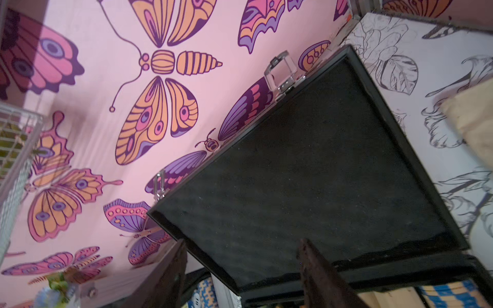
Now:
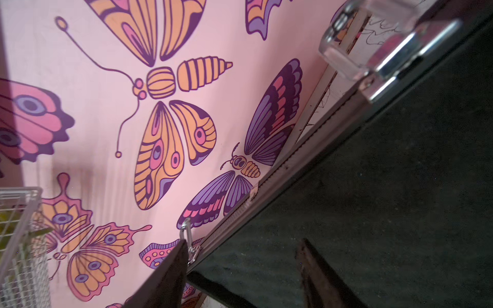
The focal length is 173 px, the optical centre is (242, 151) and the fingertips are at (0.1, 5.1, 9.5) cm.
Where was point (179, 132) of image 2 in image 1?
[168, 105]
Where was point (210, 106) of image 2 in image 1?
[197, 92]
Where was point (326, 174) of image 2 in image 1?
[258, 142]
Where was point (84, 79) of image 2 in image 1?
[103, 41]
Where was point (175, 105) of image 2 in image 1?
[170, 82]
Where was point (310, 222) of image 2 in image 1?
[247, 176]
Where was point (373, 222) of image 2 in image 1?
[281, 179]
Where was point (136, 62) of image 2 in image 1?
[147, 41]
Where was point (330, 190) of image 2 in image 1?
[259, 154]
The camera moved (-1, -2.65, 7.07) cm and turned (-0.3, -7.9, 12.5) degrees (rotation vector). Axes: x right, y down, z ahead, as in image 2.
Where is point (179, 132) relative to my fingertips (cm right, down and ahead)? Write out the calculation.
Match in image 1: (168, 105)
Lens distortion: small, but non-square pixels can throw off triangulation
Estimated depth ≈ 25.9 cm
Right of the camera ≈ -9.3 cm
Down from the camera ≈ -2.7 cm
From the fingertips = (right, down, depth) - fingertips = (-9.3, -2.7, 25.9) - (0.1, 5.1, 9.5) = (-9.4, -7.8, 16.4) cm
Is that point where the fingertips would close? no
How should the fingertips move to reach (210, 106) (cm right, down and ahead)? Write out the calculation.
Match in image 1: (197, 92)
Lens distortion: small
With the camera's turn undone = (197, 92) rotated by (0.3, 7.9, -12.5) degrees = (210, 101)
Disparity in y = 101 - 106 = -5 px, too small to triangulate
Estimated depth ≈ 25.8 cm
Right of the camera ≈ -4.8 cm
Down from the camera ≈ -6.2 cm
From the fingertips = (right, down, depth) - fingertips = (-4.8, -6.2, 25.8) - (0.1, 5.1, 9.5) = (-4.9, -11.3, 16.3) cm
Is that point where the fingertips would close? no
